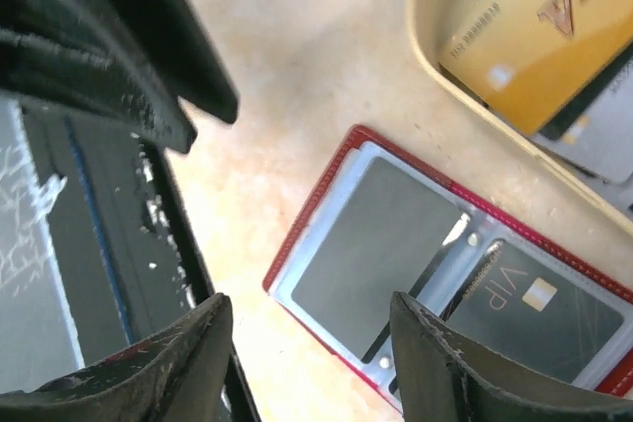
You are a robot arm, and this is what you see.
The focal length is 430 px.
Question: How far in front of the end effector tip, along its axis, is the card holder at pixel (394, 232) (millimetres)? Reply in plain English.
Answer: The forward offset of the card holder at pixel (394, 232) from the gripper's fingertips along the approach axis is 51 millimetres.

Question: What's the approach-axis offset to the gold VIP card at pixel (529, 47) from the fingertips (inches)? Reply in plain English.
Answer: Along where the gripper points, the separation between its tips and the gold VIP card at pixel (529, 47) is 3.4 inches.

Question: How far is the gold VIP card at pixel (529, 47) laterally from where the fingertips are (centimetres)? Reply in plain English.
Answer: To line the gripper up with the gold VIP card at pixel (529, 47), it needs to move 8.5 centimetres to the right.

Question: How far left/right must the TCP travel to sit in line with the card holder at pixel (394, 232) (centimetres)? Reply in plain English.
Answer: The lateral offset of the card holder at pixel (394, 232) from the gripper fingertips is 3.7 centimetres to the right.

